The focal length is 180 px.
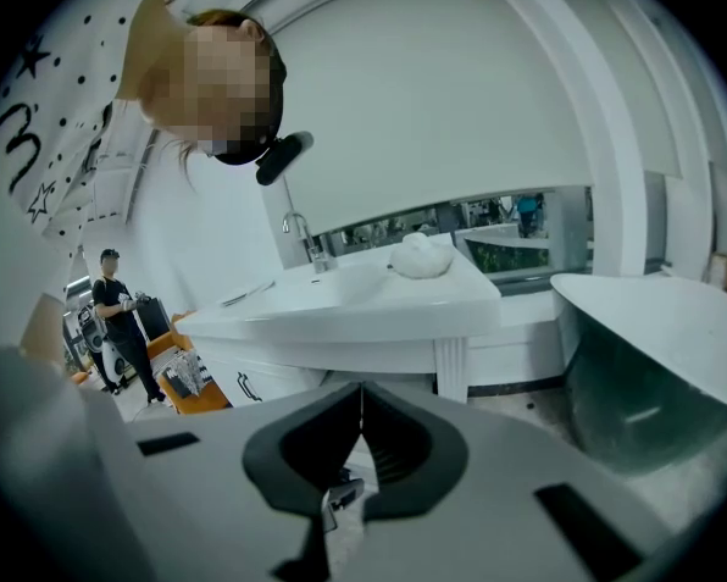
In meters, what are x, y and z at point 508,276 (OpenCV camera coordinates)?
(0.921, -0.090, 0.991)

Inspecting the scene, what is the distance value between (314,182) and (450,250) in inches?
31.84

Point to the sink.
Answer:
[339, 294]

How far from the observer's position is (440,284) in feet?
0.988

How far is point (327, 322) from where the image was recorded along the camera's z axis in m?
0.240

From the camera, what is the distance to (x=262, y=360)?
1.341 feet

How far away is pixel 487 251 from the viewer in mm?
1326

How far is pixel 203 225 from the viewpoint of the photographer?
1.000 m

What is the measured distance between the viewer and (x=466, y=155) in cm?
59.5

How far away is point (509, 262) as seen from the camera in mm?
1225

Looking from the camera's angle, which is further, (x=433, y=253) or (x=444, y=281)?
(x=433, y=253)

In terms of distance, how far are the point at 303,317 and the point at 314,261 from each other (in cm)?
50.7

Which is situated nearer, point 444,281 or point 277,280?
point 444,281

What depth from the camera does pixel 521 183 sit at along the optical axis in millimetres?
558

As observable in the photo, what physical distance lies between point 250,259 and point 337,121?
857 mm

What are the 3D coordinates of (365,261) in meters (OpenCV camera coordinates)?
(0.007, -0.112, 0.692)

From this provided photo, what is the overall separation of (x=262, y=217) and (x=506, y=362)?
134.9cm

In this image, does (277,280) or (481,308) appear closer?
(481,308)
